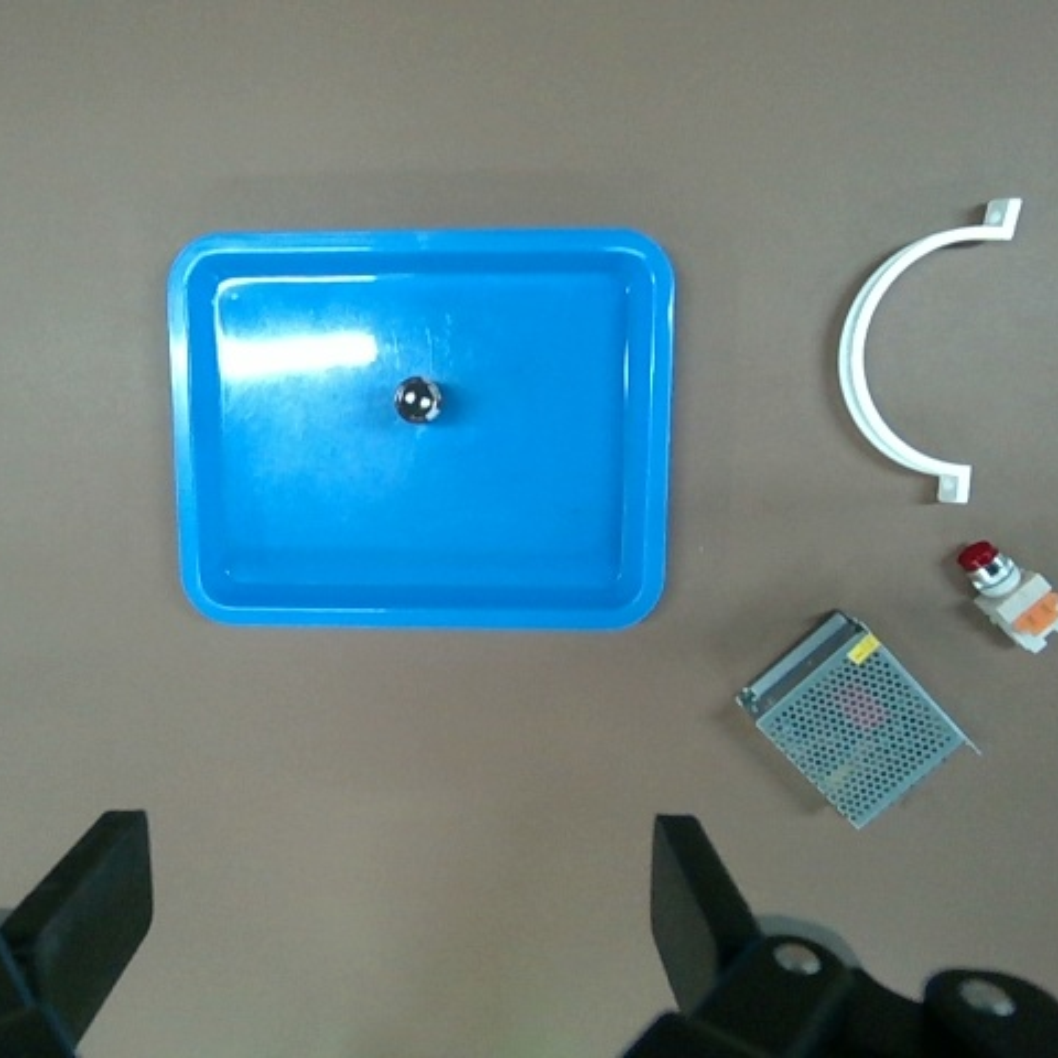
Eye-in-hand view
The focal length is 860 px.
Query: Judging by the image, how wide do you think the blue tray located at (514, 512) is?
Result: 13.2 in
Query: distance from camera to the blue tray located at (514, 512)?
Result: 23.9 in
